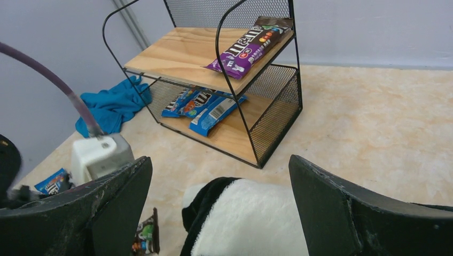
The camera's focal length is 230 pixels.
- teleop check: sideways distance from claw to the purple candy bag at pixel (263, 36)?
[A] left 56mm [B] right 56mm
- B
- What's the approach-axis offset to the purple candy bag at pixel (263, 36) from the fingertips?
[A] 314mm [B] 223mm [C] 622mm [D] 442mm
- B
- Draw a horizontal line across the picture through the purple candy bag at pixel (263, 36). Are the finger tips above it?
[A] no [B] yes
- A
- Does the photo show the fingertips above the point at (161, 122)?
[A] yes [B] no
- B
